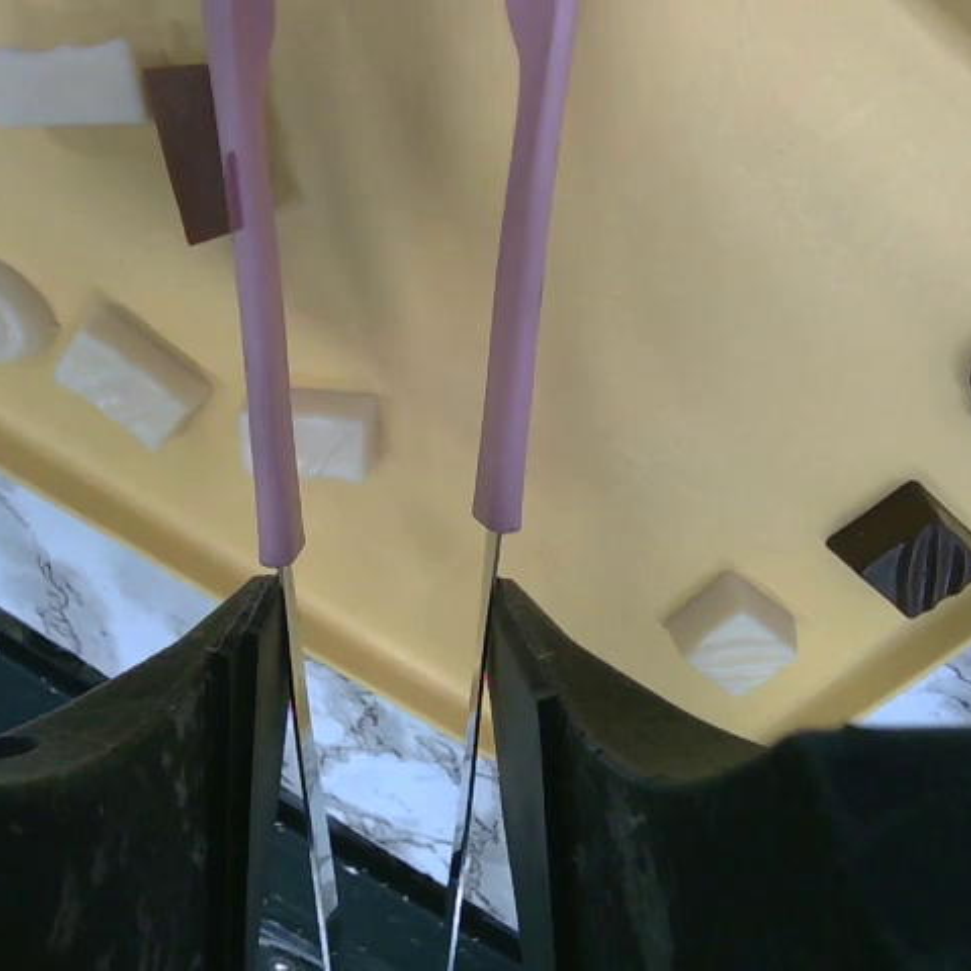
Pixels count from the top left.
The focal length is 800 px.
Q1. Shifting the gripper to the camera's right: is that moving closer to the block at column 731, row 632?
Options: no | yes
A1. yes

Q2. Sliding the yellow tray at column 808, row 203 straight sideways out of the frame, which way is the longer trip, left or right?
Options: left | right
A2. left

